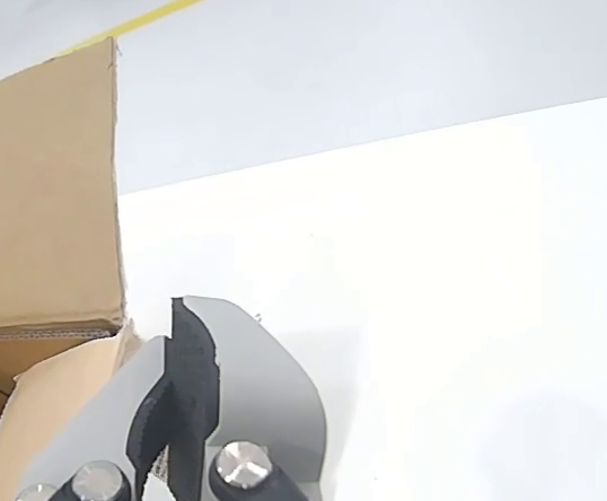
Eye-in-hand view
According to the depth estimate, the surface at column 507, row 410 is 11.7 inches from the camera.
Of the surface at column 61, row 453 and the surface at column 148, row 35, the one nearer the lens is the surface at column 61, row 453.
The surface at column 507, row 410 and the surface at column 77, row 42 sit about 109.3 inches from each other.
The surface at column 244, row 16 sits 79.9 inches from the camera.
